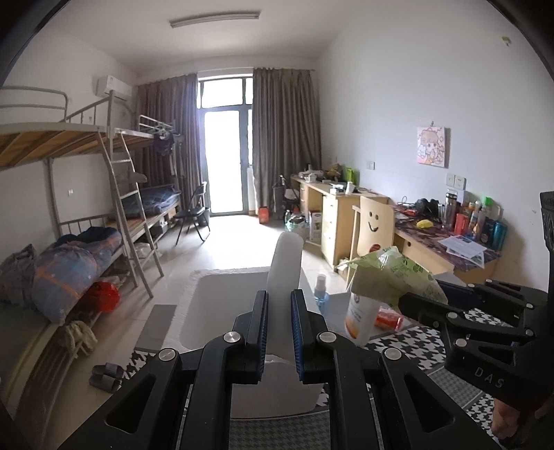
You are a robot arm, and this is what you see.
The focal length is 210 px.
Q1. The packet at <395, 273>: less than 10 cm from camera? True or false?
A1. false

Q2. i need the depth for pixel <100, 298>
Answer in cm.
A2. 118 cm

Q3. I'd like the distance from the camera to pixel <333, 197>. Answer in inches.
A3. 71 in

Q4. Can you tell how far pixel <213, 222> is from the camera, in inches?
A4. 137 in

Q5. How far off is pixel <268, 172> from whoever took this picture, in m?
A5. 3.48 m

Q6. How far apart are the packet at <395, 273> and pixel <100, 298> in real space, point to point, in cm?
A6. 185 cm

